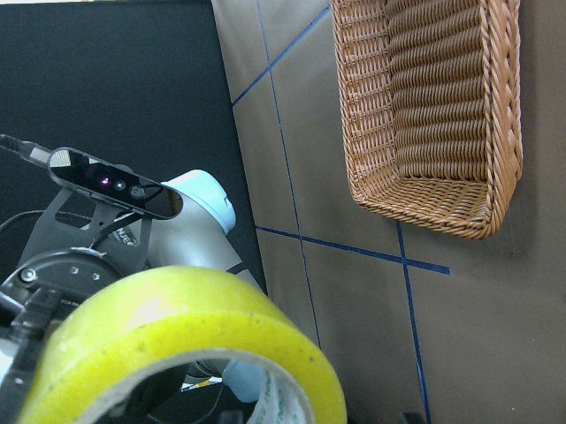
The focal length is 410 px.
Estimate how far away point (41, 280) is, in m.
0.260
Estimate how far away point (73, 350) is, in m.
0.140
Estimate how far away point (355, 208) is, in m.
0.696
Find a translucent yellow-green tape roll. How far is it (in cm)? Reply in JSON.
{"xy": [162, 318], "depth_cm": 14.3}
